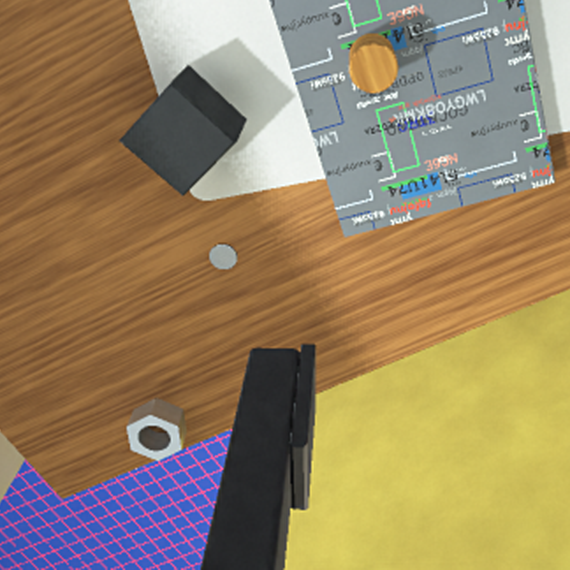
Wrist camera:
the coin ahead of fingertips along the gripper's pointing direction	33.7 cm
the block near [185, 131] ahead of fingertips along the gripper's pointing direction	29.1 cm
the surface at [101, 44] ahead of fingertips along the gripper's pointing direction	33.9 cm
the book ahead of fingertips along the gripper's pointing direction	32.5 cm
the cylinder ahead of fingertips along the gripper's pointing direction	29.1 cm
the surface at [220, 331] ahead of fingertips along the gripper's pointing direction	33.8 cm
